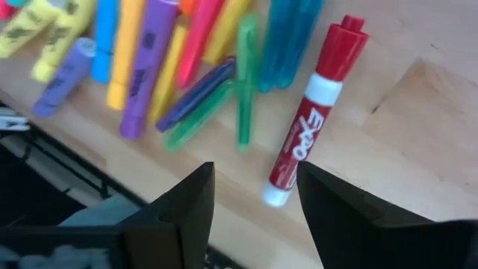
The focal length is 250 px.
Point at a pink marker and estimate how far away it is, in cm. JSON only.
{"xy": [202, 25], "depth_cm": 14.0}
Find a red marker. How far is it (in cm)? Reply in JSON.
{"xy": [346, 40], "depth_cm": 10.9}
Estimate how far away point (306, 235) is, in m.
0.190
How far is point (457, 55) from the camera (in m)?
0.107
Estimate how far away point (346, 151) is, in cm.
14.7
